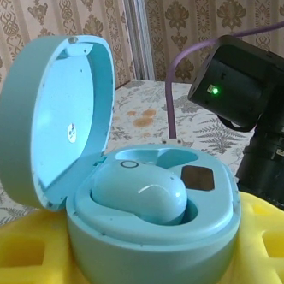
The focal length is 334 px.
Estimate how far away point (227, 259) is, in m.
0.067
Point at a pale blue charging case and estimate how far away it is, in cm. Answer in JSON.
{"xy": [156, 231], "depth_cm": 6.0}
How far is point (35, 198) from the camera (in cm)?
6.4
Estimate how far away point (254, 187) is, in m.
0.279
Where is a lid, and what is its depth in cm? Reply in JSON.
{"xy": [48, 119], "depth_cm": 8.1}
